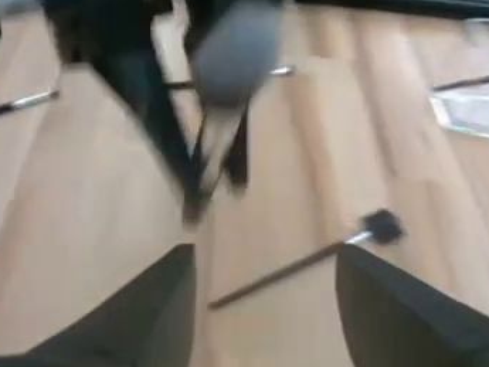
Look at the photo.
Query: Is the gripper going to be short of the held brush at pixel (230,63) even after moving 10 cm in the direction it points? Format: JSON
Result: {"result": false}
